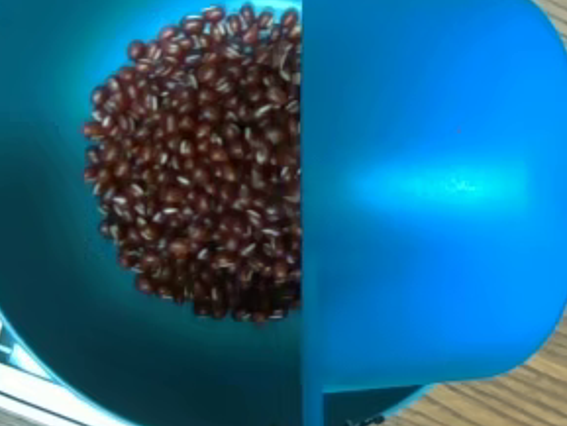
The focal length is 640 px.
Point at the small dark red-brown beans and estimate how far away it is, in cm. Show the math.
Location: (199, 158)
Opposite edges: (193, 16), (193, 309)
Span in the image = 309 - 16 = 293 px
True span ≈ 10.5 cm
Distance from the camera = focal length × true span / span in the image = 640 × 10.5 / 293 = 22.9 cm
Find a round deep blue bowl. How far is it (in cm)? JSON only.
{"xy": [22, 101], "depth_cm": 19.6}
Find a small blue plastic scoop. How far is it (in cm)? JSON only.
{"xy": [444, 177], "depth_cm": 9.1}
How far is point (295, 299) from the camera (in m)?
0.237
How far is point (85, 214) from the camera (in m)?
0.226
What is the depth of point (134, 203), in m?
0.225
